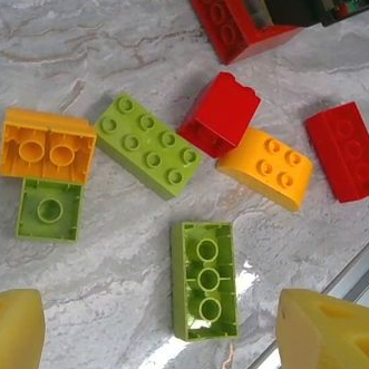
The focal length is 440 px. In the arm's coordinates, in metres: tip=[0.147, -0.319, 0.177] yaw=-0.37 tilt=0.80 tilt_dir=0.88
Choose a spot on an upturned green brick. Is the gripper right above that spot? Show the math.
Upturned green brick: at (204, 280)
Spot straight below the gripper: (68, 296)
Gap right in the picture: about 0.074 m
Gap up in the picture: about 0.008 m
Picture right, in the arm's axes = (cos(yaw), sin(yaw)) = (cos(-0.37), sin(-0.37)) = (0.932, -0.362)
Picture up, in the arm's axes = (-sin(yaw), cos(yaw)) = (0.362, 0.932)
Move = gap right * picture right + gap up * picture up = 0.074 * (0.932, -0.362) + 0.008 * (0.362, 0.932) = (0.072, -0.019) m
New position = tip + move = (0.147, -0.319) + (0.072, -0.019) = (0.219, -0.338) m
Length of the move = sqrt(0.072^2 + (-0.019)^2) = 0.074 m
Lined up (within 0.02 m)? 0.074 >= 0.02, so no
